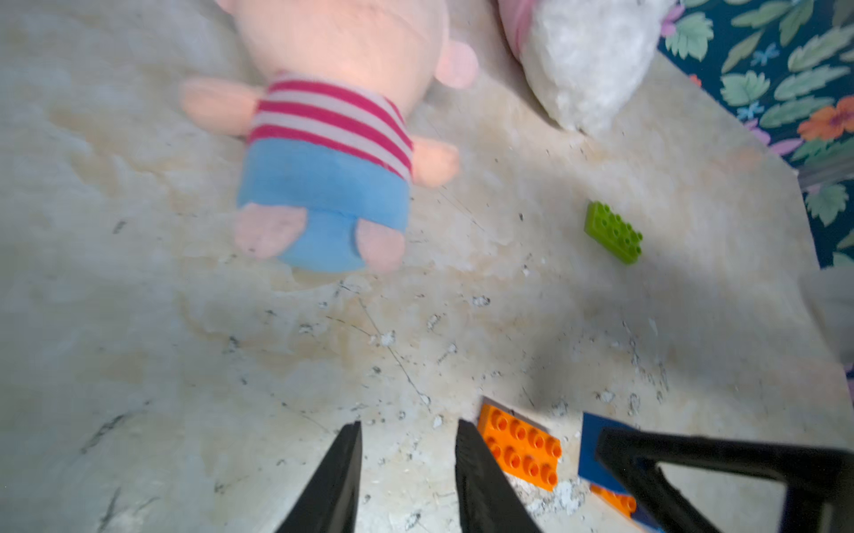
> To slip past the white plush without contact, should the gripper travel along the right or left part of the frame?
left
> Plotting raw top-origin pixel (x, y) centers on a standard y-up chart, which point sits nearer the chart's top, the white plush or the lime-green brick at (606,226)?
the lime-green brick
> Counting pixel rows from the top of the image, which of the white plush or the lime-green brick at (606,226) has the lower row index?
the white plush
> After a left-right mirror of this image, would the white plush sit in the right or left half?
left
